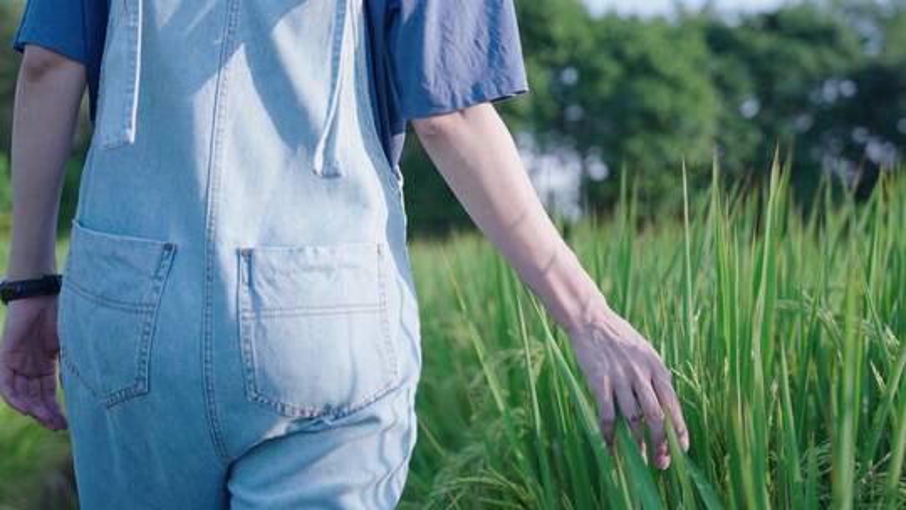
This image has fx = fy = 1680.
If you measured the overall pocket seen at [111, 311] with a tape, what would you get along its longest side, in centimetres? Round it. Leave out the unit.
16
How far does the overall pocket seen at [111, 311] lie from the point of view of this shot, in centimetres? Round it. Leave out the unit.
158
